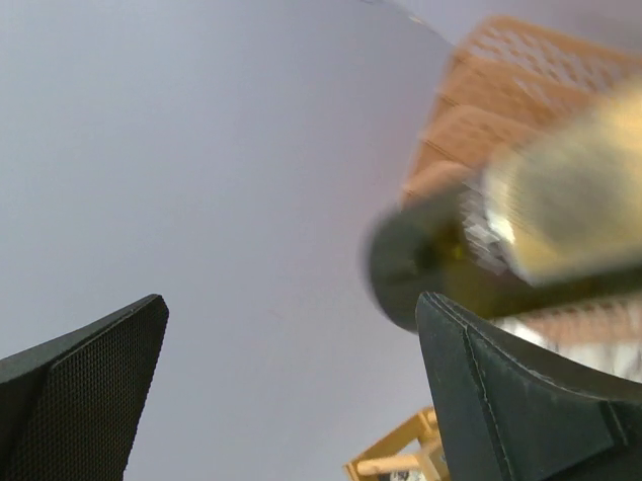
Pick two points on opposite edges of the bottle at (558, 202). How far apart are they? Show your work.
Actual size ≈ 6.6 cm
Edge pixels: (546, 135), (576, 301)
Size in the image = √((576 - 546)² + (301 - 135)²) = 169 px
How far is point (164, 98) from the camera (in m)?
0.59
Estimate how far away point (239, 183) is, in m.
0.62
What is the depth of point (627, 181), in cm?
13.8
